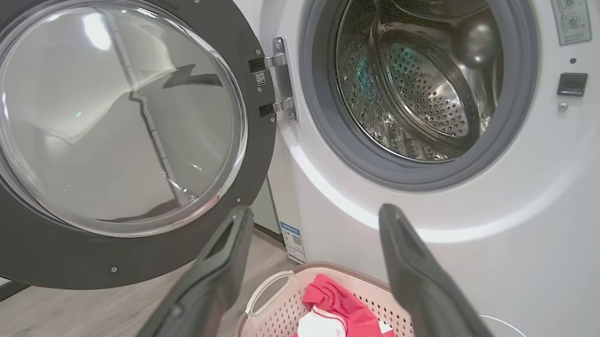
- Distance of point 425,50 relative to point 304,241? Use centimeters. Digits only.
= 53.0
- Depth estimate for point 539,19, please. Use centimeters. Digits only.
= 29.9
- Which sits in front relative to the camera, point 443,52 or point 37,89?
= point 37,89
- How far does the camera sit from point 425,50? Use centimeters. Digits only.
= 74.5
